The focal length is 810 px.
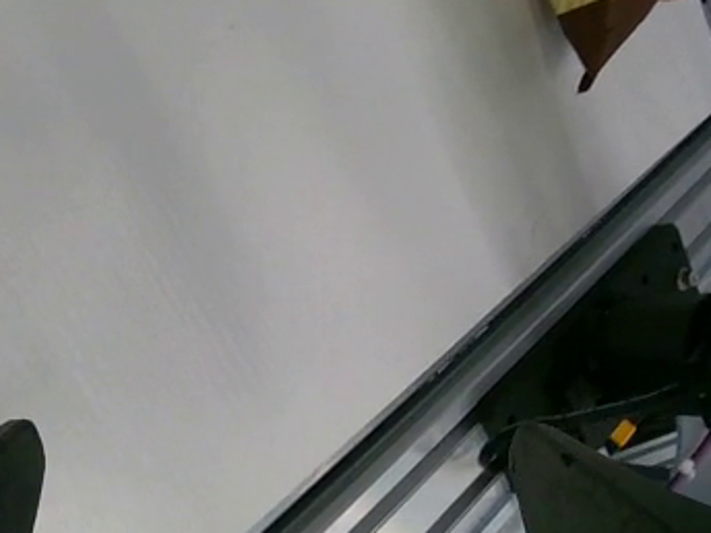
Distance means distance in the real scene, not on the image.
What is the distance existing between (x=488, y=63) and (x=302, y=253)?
0.514 feet

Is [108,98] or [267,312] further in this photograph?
[267,312]

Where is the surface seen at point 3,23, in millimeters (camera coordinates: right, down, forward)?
(-117, -80, 265)

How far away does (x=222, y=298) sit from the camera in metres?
0.307

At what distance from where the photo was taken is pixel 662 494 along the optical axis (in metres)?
0.108

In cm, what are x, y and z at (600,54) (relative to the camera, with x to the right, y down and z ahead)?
(11.9, -10.3, 41.5)

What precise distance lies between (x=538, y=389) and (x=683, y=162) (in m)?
0.220

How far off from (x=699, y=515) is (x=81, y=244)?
0.736ft

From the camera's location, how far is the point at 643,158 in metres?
0.506

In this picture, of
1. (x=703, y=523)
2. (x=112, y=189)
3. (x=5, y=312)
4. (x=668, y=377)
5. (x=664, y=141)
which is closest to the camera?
(x=703, y=523)

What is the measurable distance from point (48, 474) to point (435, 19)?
272mm

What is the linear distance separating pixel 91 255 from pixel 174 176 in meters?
0.045

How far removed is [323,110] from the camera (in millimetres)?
348

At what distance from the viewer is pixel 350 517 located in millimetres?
336

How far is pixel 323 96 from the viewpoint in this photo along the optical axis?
349mm

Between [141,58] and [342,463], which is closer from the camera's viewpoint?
[141,58]

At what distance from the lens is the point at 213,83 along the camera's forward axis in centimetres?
31.5

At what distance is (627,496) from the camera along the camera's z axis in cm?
10.7

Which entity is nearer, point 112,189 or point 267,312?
point 112,189

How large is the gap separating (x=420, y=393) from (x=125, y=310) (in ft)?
0.493

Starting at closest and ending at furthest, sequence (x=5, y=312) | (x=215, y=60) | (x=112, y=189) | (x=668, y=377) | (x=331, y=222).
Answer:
1. (x=5, y=312)
2. (x=112, y=189)
3. (x=215, y=60)
4. (x=331, y=222)
5. (x=668, y=377)

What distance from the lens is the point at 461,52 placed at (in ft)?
1.339

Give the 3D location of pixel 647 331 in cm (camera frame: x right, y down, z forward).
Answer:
(14.3, 3.3, 40.7)
